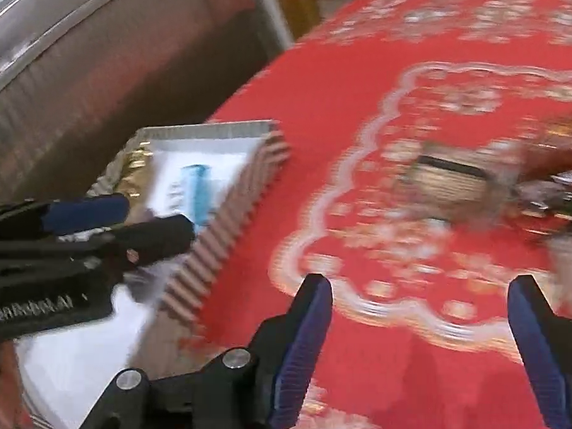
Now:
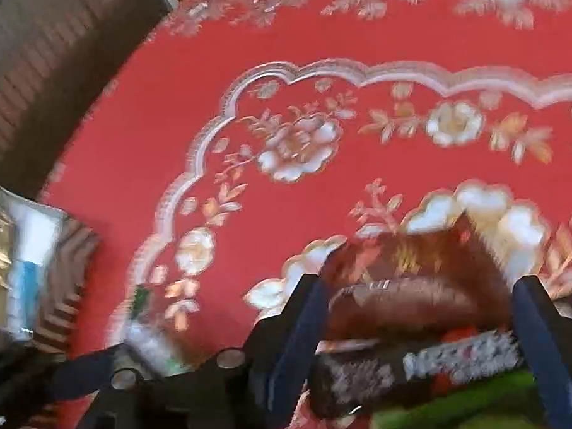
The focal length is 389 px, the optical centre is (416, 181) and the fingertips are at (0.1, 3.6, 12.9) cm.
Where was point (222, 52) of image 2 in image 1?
[383, 55]
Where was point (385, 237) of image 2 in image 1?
[536, 137]
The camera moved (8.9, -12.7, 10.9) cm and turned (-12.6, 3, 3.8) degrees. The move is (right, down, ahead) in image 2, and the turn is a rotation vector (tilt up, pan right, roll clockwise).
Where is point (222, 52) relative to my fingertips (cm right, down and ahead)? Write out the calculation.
Match in image 1: (383, 55)
Lens distortion: too large to triangulate
Depth by eye ~ 28.1 cm
Right of the camera ~ -16.1 cm
Down from the camera ~ -10.7 cm
From the fingertips = (right, down, depth) - fingertips = (-16.1, -10.7, 28.1) - (0.1, 3.6, 12.9) = (-16.2, -14.3, 15.2) cm
Between the fingers? no
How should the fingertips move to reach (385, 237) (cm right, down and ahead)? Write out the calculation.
Match in image 1: (536, 137)
Lens distortion: small
With the camera's turn undone = (536, 137) rotated by (12.6, -3, -3.8) degrees = (513, 40)
Shift in y = 40 - 237 = -197 px
Pixels from centre = 40 - 181 = -141 px
Depth = (focal length * move down - pixels from centre * move ahead) / shift = (389 * (-12.7) - (-141) * 10.9) / (-197) = (-4940.3 - (-1536.9)) / (-197) = -3403.4 / (-197) = 17.3 cm
Right of the camera = (x - centre x) * depth / focal length = (385 - 416) * 17.3 / 389 = -1.4 cm
Down from the camera = (y - centre y) * depth / focal length = (237 - 181) * 17.3 / 389 = 2.5 cm
From the fingertips = (right, down, depth) - fingertips = (-1.4, 2.5, 17.3) - (0.1, 3.6, 12.9) = (-1.5, -1.1, 4.4) cm
Between the fingers? no
